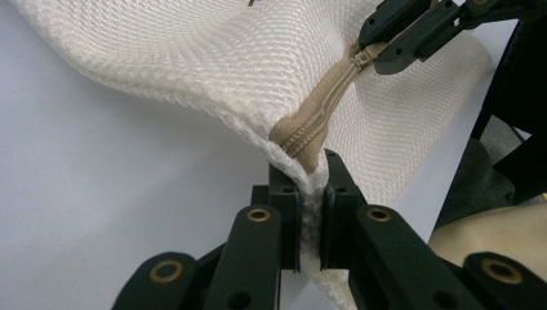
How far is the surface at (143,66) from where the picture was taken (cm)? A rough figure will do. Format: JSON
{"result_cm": 10}
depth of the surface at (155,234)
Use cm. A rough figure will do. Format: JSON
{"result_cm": 10}
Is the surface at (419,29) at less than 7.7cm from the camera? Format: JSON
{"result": false}
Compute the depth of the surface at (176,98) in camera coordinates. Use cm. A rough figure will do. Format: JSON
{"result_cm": 9}
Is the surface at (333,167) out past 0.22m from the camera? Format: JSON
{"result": false}
